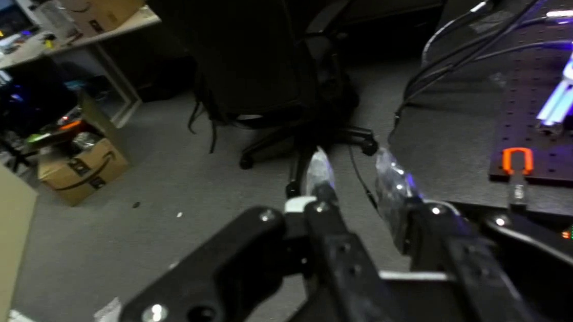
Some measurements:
office chair pixel: (246, 50)
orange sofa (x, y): not in this picture
cardboard box position in the image: (84, 169)
the spot at pixel (423, 226) range from camera: 0.12 m
